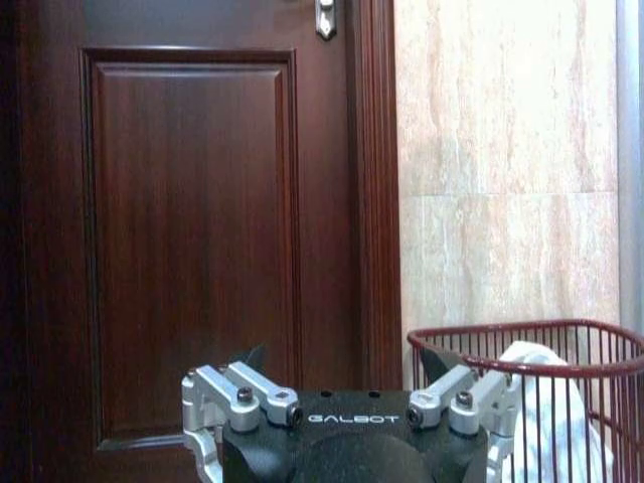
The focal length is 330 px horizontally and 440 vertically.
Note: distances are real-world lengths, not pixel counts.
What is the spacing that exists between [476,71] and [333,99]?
297 millimetres

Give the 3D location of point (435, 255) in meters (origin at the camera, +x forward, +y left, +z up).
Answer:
(0.651, -0.219, -0.013)

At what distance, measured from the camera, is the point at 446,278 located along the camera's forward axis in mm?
653

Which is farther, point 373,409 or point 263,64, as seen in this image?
point 263,64

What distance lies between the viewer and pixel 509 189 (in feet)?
2.192

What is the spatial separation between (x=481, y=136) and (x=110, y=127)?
76.2cm

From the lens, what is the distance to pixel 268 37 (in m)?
0.715

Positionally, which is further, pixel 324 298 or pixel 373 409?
pixel 324 298

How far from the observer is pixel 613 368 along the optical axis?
428mm

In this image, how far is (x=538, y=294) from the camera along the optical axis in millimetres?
673

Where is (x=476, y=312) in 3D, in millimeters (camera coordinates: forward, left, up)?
(659, -305, -100)

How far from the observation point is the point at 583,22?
68.9 cm

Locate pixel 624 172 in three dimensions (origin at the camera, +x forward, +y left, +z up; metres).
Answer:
(0.683, -0.626, 0.116)

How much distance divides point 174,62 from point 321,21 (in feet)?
1.054

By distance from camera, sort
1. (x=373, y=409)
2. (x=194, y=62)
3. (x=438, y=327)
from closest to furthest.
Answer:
(x=373, y=409) < (x=438, y=327) < (x=194, y=62)

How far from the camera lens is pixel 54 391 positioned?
665mm

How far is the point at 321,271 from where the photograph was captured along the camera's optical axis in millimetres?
726

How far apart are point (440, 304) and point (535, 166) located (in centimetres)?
29.6

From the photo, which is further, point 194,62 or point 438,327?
point 194,62

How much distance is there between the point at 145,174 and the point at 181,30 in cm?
24.2

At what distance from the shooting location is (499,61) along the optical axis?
2.195 feet

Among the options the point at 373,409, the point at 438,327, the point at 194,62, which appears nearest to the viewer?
the point at 373,409

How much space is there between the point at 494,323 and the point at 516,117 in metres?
0.321
